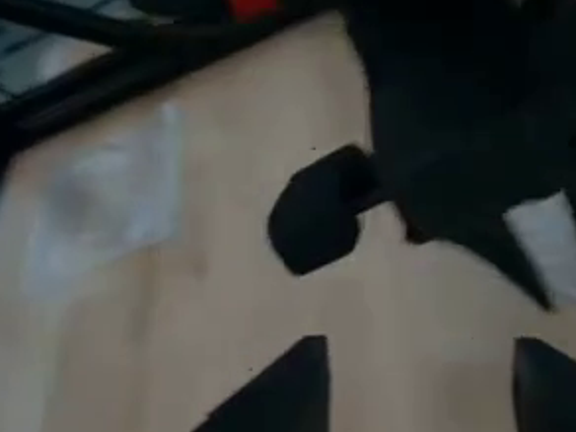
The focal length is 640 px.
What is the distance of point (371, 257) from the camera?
1.282ft

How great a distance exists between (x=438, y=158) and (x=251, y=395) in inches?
4.81

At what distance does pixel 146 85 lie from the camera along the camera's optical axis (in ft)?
2.082

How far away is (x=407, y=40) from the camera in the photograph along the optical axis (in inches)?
8.06

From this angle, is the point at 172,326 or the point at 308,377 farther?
the point at 172,326

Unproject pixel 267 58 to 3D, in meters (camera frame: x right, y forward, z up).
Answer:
(-0.016, 0.577, 0.138)

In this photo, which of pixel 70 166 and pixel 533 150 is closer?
pixel 533 150

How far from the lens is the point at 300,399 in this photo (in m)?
0.077

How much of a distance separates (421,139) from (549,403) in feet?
0.404

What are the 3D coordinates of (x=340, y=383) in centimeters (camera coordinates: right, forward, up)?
(2.9, 34.8, -9.3)

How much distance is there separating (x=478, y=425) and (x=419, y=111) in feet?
0.577

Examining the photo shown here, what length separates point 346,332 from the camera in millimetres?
366

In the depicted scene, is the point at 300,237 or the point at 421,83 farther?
the point at 300,237

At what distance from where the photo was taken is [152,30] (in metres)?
0.606

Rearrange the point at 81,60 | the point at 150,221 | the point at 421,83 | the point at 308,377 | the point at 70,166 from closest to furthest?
the point at 308,377
the point at 421,83
the point at 150,221
the point at 70,166
the point at 81,60

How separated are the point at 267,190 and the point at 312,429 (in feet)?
1.301

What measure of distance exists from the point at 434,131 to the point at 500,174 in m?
0.023

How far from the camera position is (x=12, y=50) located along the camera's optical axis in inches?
106.54

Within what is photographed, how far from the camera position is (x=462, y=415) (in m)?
0.304

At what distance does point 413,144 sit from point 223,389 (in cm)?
24.1

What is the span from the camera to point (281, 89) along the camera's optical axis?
0.540m

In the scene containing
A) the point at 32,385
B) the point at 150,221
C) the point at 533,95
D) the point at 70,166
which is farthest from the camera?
the point at 70,166

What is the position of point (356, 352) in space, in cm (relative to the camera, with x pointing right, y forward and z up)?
(3.9, 35.5, -7.7)
